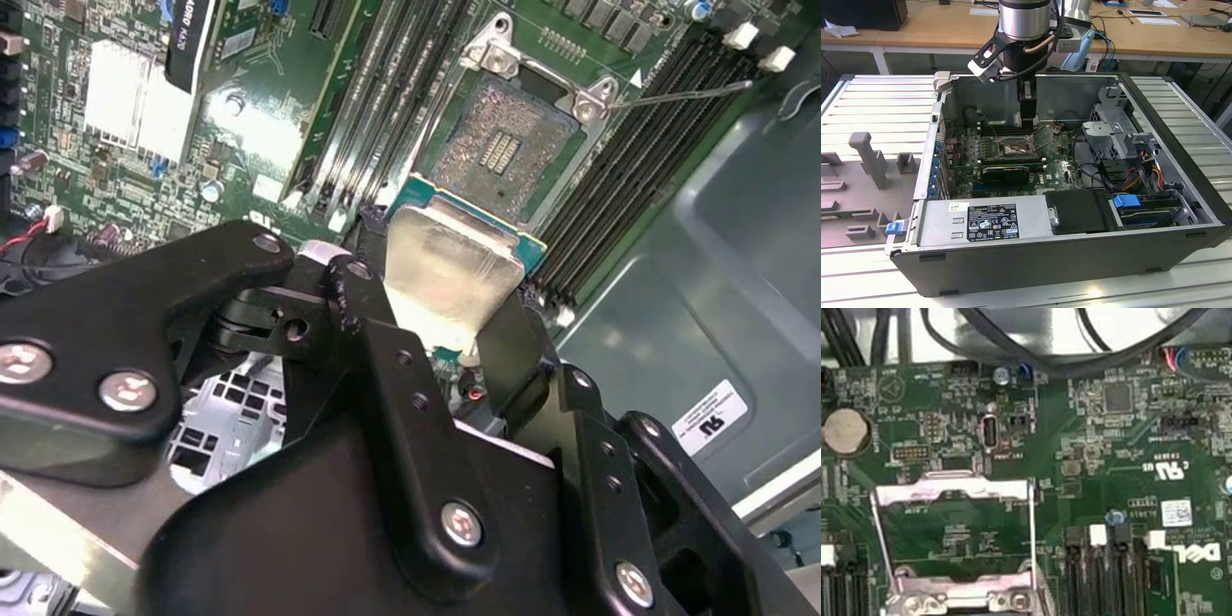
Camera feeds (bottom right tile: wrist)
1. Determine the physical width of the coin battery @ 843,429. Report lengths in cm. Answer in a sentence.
To fit around the coin battery @ 843,429, the fingers should spread 2.2 cm.
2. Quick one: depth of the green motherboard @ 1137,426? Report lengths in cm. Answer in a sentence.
The depth of the green motherboard @ 1137,426 is 27.6 cm.
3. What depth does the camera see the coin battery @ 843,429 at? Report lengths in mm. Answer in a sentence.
The distance from the camera to the coin battery @ 843,429 is 273 mm.
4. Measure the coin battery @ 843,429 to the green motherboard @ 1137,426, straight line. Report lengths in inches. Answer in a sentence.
Going straight from the coin battery @ 843,429 to the green motherboard @ 1137,426 covers 5.2 in.
